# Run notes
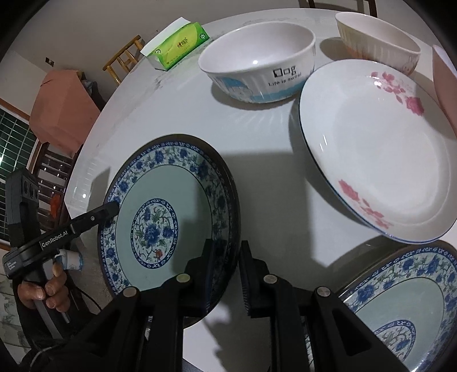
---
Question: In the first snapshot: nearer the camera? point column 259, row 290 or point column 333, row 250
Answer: Point column 259, row 290 is the nearer one.

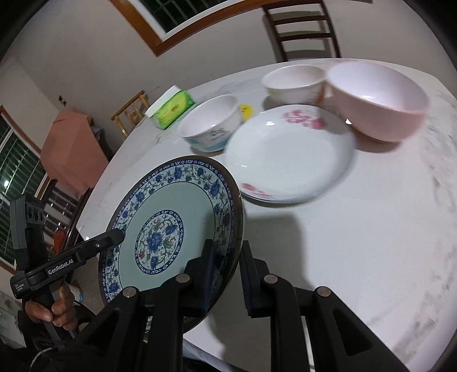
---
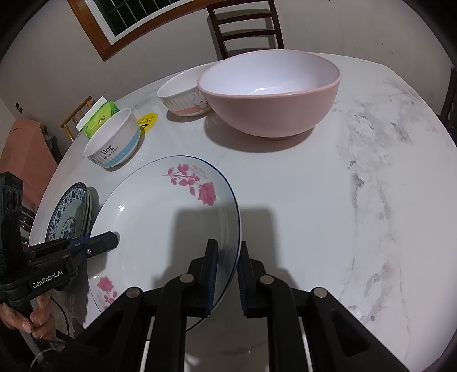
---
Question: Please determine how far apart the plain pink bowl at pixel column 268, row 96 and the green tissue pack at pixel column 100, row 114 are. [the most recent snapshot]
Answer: Looks like 53.2cm.

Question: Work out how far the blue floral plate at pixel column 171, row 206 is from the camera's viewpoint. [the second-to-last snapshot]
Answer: Looks like 18.5cm.

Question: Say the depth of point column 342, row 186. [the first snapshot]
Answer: The camera is 9.2cm from point column 342, row 186.

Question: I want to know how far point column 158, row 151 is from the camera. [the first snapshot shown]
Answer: Close to 18.0cm.

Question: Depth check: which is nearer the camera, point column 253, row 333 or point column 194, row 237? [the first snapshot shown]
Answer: Point column 253, row 333 is in front.

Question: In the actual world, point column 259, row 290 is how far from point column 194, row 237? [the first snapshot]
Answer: Just about 8.4cm.

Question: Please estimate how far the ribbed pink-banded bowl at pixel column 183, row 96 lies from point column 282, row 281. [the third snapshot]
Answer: roughly 23.9cm

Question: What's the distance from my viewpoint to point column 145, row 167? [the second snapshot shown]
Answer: I'd say 40.3cm.

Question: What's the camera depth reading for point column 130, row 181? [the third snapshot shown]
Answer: The depth is 18.1cm.

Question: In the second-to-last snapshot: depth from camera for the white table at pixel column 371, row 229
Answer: That's 12.7cm.

